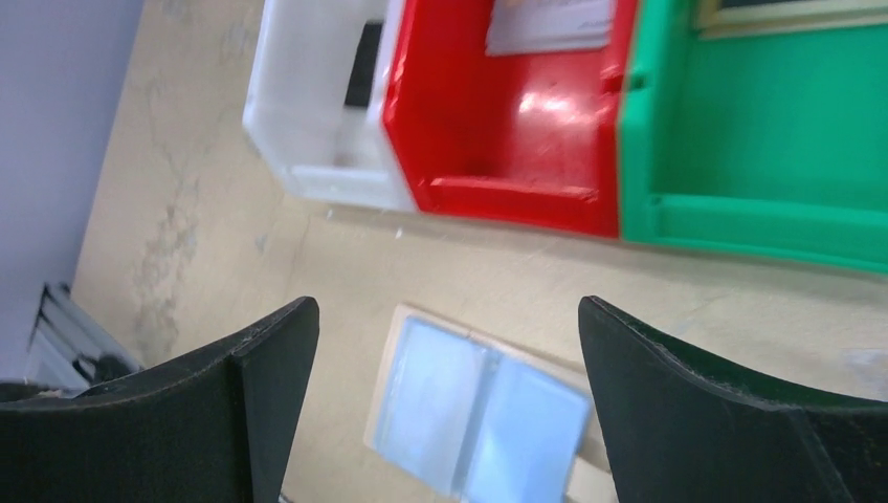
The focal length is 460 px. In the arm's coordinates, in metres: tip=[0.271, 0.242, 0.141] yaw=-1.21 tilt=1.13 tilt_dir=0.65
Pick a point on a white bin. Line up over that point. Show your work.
White bin: at (322, 140)
Going straight down, the gripper lands at: (565, 315)
Gap right in the image ≈ -0.174 m
Gap up in the image ≈ 0.133 m
Image right, in the arm's axes = (cos(yaw), sin(yaw)) = (cos(-1.21), sin(-1.21)) = (0.353, -0.936)
Image up, in the arm's axes = (-sin(yaw), cos(yaw)) = (0.936, 0.353)
Move = gap right × image right + gap up × image up = -0.174 × (0.353, -0.936) + 0.133 × (0.936, 0.353) = (0.063, 0.210) m
Target = tip + move = (0.271, 0.242) + (0.063, 0.210) = (0.334, 0.452) m
Length of the move = √(0.063² + 0.210²) = 0.219 m
Lined up before the move (within 0.02 m)? 0.219 ≥ 0.02, so no
